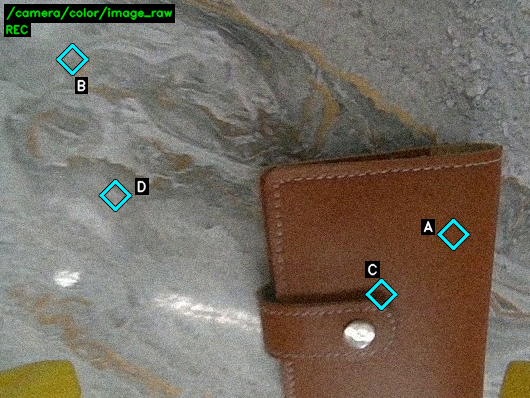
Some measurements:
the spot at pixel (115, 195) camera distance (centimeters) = 14.2
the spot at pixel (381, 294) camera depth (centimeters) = 13.2
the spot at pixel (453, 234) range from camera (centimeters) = 12.8
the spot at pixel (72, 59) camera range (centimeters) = 13.0
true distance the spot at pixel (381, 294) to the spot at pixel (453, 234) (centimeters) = 2.9
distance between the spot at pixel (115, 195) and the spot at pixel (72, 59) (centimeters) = 4.3
